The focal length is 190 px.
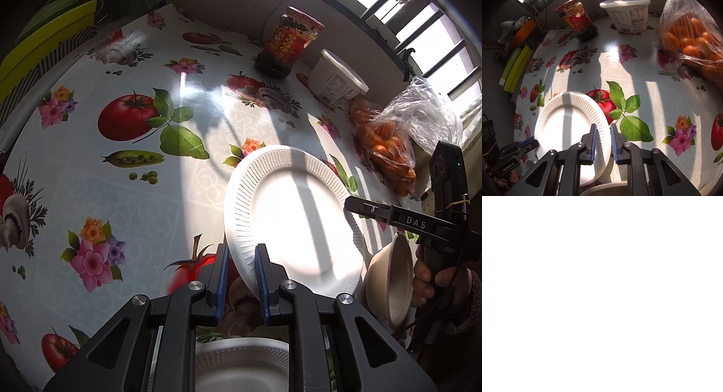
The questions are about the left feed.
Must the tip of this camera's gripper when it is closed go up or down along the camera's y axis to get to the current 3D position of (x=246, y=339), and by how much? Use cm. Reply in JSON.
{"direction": "down", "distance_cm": 6.2}

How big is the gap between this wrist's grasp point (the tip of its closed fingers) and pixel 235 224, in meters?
0.019

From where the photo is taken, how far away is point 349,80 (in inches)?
8.97

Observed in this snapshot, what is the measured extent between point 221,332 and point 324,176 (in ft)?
0.643

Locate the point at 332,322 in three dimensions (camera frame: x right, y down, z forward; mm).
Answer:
(41, 53, 61)

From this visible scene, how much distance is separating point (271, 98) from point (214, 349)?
290 millimetres

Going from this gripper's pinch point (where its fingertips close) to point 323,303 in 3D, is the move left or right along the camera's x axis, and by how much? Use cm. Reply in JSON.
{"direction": "right", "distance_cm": 3.7}

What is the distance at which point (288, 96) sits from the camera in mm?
256

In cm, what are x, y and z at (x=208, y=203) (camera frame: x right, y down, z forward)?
(-2.6, 0.1, 15.1)

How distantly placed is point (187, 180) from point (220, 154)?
0.043m

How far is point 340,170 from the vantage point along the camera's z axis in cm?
23.6

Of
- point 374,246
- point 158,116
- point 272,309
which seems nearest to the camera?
point 272,309

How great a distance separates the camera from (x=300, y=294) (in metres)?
0.071

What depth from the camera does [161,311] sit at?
2.54 inches

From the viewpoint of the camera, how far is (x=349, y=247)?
18.3 centimetres

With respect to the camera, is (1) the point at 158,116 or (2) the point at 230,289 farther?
(1) the point at 158,116

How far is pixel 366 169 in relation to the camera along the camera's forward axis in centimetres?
27.9

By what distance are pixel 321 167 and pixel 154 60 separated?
0.898 feet

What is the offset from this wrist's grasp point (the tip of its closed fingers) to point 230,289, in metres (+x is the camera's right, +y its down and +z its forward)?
(-0.007, 0.034, 0.004)

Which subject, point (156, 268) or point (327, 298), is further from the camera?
point (156, 268)

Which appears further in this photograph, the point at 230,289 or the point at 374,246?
the point at 374,246

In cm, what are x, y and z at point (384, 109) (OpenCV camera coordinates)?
(27.3, -17.4, 23.3)

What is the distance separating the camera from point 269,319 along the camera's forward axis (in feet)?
0.217

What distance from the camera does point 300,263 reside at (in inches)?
6.20

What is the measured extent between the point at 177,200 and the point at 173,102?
0.115 metres

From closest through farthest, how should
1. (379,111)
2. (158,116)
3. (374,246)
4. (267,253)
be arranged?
(267,253) → (158,116) → (374,246) → (379,111)

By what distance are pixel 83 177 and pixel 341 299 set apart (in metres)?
0.197
